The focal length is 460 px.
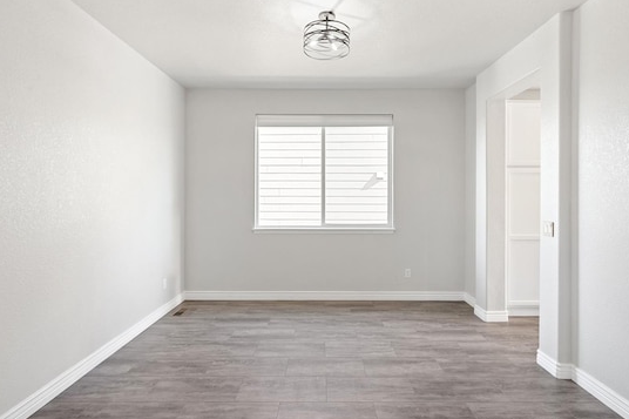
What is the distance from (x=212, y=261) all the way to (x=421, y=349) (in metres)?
2.92

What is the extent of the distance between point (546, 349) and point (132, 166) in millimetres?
3767

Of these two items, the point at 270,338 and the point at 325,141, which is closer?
the point at 270,338

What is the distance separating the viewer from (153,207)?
475 cm

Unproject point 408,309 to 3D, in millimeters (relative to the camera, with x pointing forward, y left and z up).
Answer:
(5327, -1090, -1146)

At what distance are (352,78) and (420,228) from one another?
2.02 metres

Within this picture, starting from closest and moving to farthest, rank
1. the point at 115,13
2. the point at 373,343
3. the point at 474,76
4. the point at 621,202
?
1. the point at 621,202
2. the point at 115,13
3. the point at 373,343
4. the point at 474,76

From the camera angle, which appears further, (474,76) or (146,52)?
(474,76)

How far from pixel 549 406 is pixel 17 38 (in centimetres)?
383

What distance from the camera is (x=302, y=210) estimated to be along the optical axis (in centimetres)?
583

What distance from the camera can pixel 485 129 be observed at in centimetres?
482

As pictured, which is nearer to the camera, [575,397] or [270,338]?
[575,397]

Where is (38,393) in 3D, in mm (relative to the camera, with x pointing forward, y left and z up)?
(2864, 1666, -1110)

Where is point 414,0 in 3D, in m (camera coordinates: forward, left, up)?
(3.08, -0.68, 1.42)

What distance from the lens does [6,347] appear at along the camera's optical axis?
2.58 m

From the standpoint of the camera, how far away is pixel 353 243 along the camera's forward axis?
578cm

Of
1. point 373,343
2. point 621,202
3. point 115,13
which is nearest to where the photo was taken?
point 621,202

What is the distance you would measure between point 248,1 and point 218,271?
11.6 ft

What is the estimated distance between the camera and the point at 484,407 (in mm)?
2840

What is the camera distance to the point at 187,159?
5786 millimetres

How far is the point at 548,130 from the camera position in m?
3.41

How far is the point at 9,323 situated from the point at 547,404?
10.5 ft

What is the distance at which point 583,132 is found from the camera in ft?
10.1
